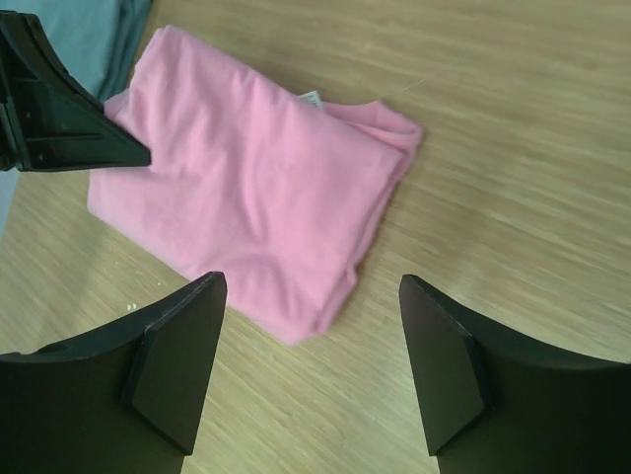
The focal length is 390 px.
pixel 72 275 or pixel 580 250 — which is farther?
pixel 72 275

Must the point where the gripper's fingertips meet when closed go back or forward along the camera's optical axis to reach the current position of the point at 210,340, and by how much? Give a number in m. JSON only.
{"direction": "back", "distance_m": 0.018}

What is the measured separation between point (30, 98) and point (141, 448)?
0.910 feet

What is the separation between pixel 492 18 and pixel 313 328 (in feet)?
0.927

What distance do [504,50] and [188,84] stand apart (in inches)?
9.49

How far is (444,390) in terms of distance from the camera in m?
0.100

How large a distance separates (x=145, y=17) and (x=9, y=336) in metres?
0.522

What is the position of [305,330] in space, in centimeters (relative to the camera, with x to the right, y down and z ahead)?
(-1.0, 7.7, 31.8)

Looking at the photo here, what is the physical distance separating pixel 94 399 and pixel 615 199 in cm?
31.1

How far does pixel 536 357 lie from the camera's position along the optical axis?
70 millimetres

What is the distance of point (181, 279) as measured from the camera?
1.429ft

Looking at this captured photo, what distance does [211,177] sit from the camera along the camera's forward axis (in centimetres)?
30.8

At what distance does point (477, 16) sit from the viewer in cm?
30.1

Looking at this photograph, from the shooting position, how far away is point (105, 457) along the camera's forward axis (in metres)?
0.073

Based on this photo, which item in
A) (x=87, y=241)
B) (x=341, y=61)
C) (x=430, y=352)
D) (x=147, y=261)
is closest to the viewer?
(x=430, y=352)

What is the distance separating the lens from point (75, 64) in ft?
1.516

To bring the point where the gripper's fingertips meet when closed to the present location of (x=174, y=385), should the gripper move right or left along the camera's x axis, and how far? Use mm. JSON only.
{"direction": "left", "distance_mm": 34}

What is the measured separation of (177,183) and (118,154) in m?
0.048

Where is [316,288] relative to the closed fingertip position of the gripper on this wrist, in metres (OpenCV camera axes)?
(0.003, 0.025, 0.170)

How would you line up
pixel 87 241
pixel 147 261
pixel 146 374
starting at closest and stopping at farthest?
pixel 146 374, pixel 147 261, pixel 87 241

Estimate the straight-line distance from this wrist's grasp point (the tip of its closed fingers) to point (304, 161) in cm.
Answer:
17.4

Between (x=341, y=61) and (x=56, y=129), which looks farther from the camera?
(x=341, y=61)

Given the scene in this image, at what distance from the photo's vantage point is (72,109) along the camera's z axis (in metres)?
0.273

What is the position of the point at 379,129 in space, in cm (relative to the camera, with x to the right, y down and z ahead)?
(5.1, -8.8, 31.9)

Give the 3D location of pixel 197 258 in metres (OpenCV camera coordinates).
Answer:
(-0.098, 0.018, 0.318)

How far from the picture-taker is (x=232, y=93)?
0.298 m

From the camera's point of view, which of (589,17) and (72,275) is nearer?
(589,17)
